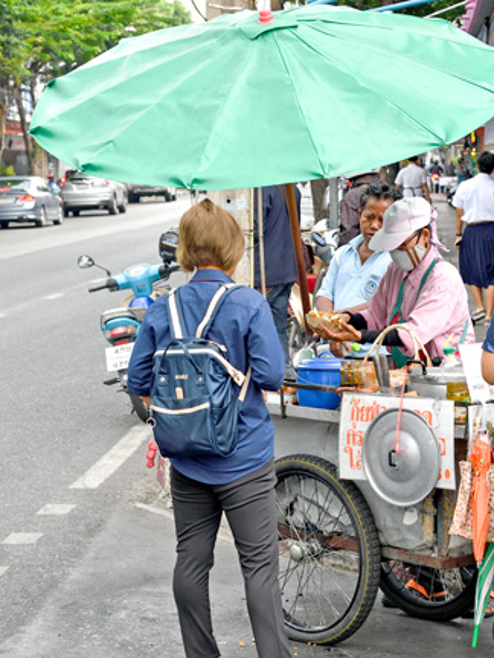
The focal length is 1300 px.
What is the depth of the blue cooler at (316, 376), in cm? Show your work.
Opposite edges: (327, 355), (327, 409)
Real size ≈ 22.3 cm
Apparent size = 409 - 355 = 54 px
Distance = focal length · real size / apparent size = 1300 · 22.3 / 54 = 536.9 cm
